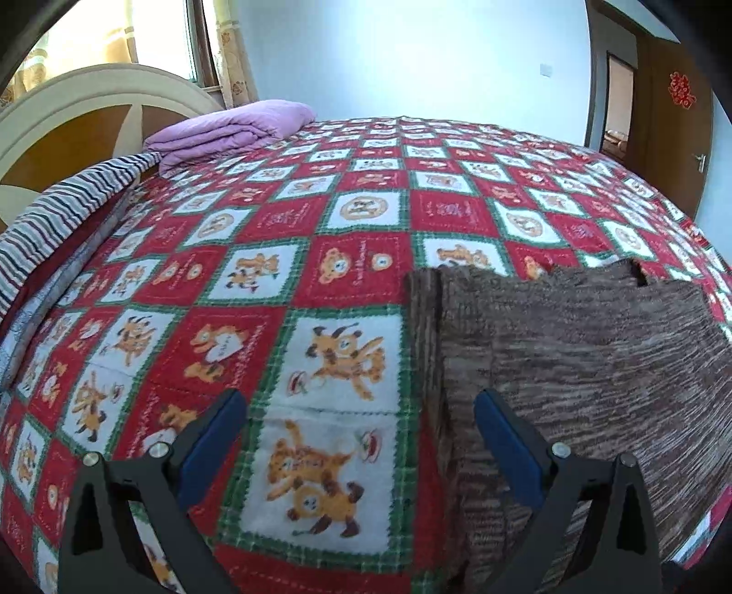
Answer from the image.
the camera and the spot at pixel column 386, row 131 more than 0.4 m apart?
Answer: yes
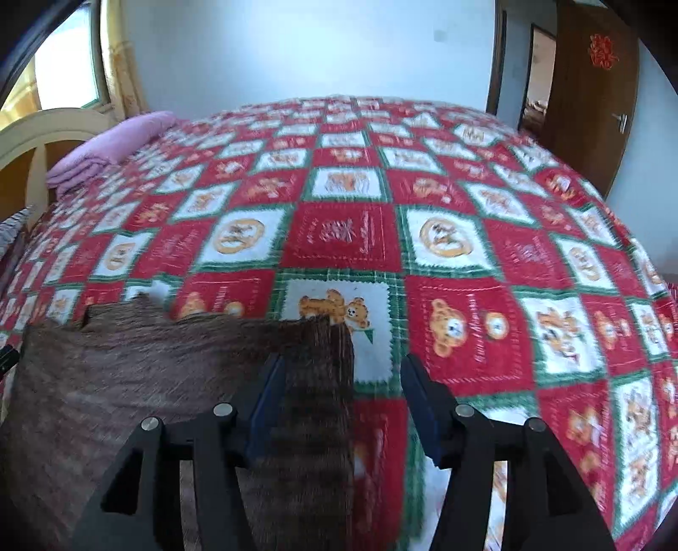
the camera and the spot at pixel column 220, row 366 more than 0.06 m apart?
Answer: yes
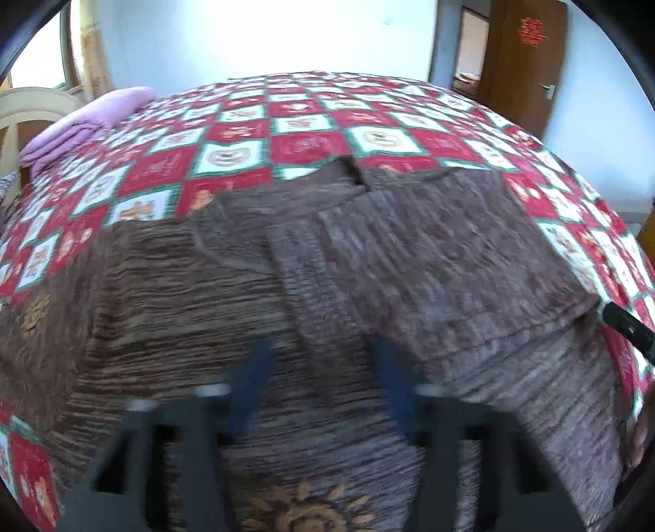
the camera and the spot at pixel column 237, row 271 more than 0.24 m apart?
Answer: no
